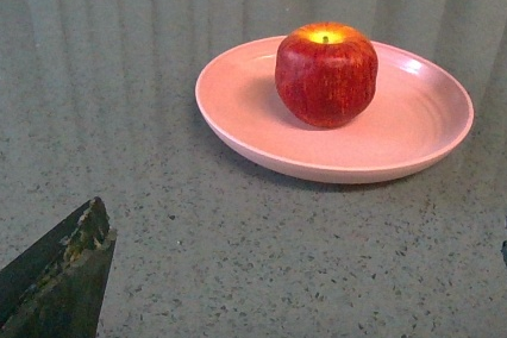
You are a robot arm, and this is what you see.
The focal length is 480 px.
Quick sanity check: is the shallow pink plate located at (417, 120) closer than 0.1 metres to the end effector tips? (yes/no) Answer: no
Tell me the sideways offset of the apple relative to the end effector. (Unit: m) Tell me briefly. Answer: Roughly 0.036 metres right for the apple.
